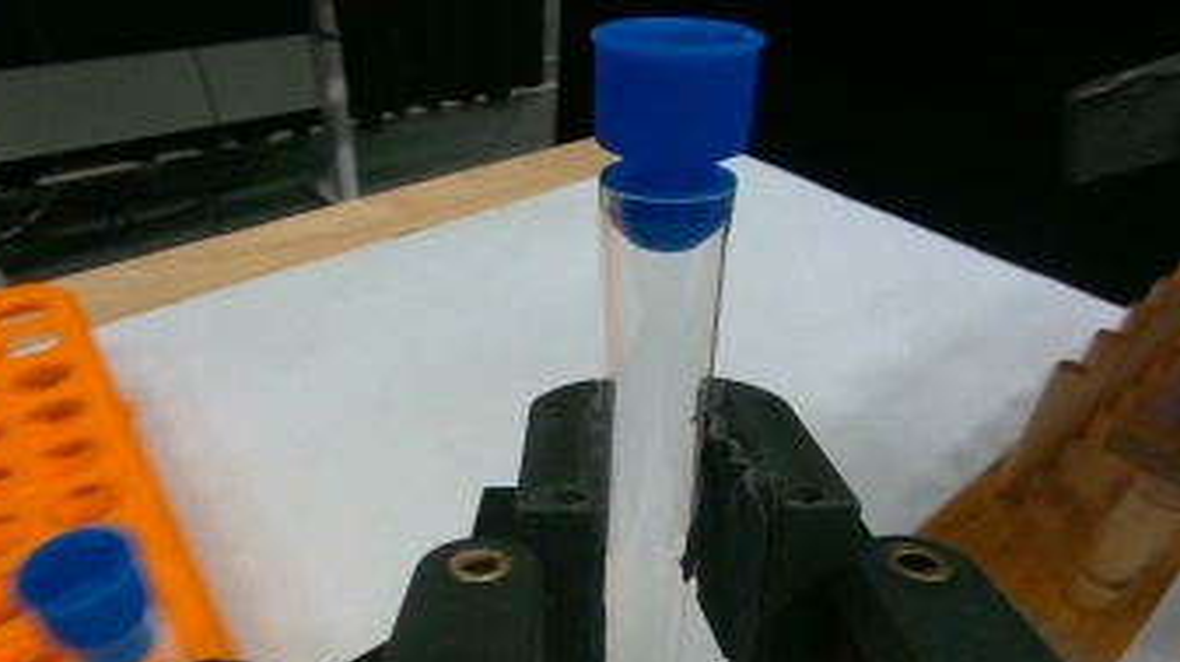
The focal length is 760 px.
Of the blue-capped tube at [677, 61] and the blue cap at [78, 579], the camera is closer to the blue-capped tube.
The physical length of the blue cap at [78, 579] comes to roughly 2 centimeters.
A string stretched from the blue-capped tube at [677, 61] to the blue cap at [78, 579] would measure 11 centimeters.
